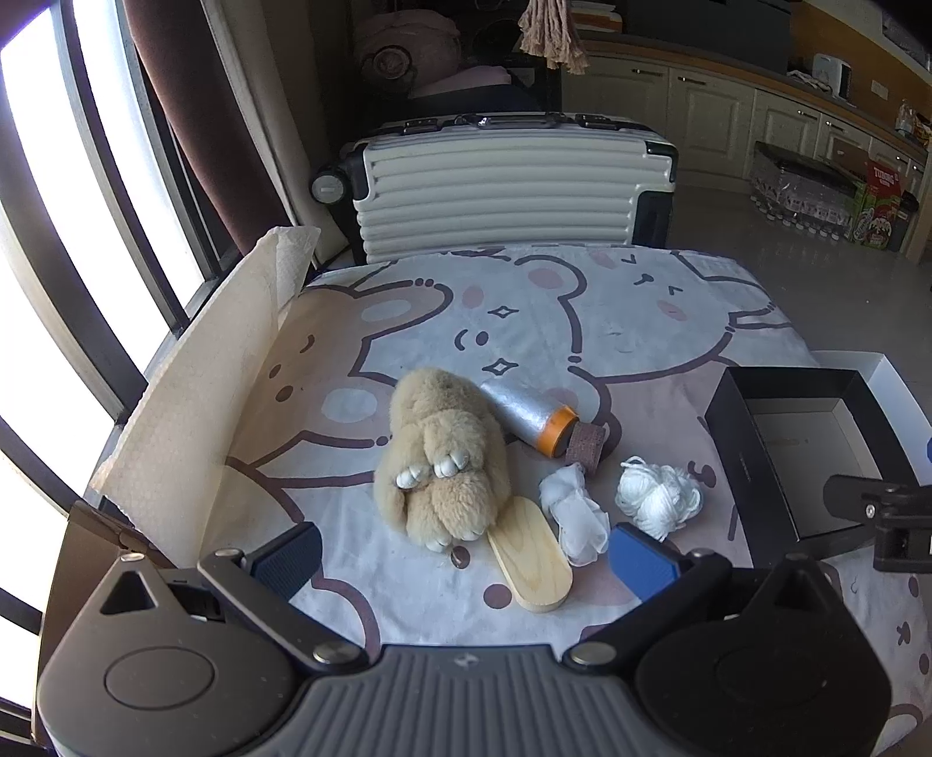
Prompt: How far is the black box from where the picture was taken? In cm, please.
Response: ~37.2 centimeters

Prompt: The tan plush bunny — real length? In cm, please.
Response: ~14.2 centimeters

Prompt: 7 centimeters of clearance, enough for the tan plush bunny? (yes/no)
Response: No

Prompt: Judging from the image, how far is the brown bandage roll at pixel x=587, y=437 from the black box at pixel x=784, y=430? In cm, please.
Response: ~24.3 centimeters

